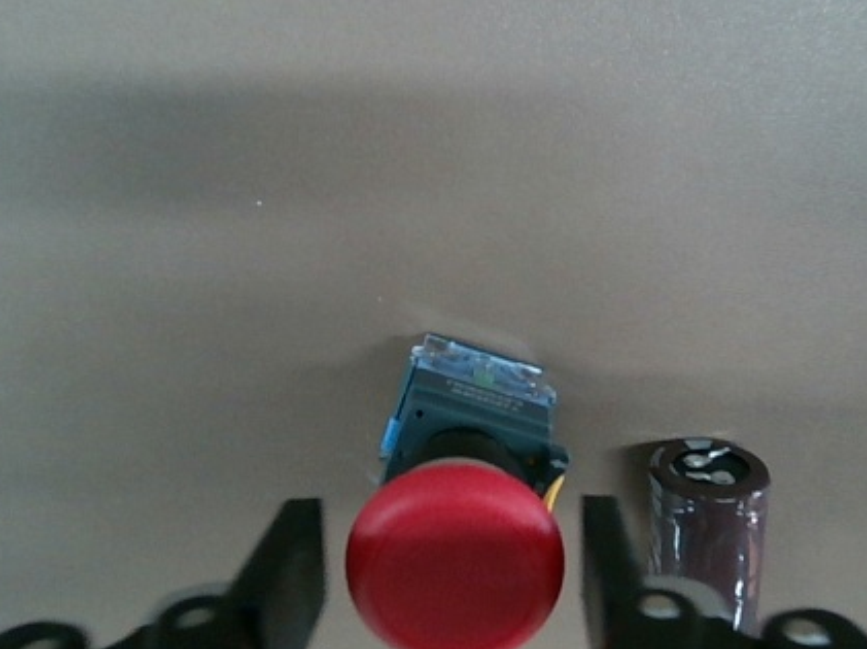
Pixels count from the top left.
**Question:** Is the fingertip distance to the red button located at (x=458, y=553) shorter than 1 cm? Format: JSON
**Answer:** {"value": false}

